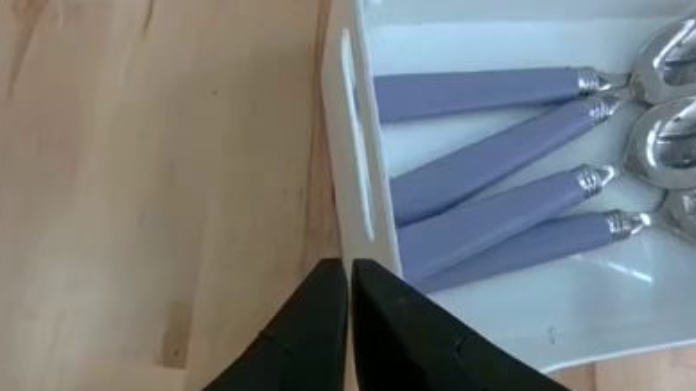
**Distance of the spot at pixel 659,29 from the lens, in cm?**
24.8 cm

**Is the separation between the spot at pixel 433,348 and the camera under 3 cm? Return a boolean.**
false

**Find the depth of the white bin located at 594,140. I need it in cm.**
23.1 cm

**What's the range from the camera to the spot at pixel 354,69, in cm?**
14.6 cm

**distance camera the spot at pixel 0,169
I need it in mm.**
186 mm

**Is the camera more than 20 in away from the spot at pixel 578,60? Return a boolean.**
false

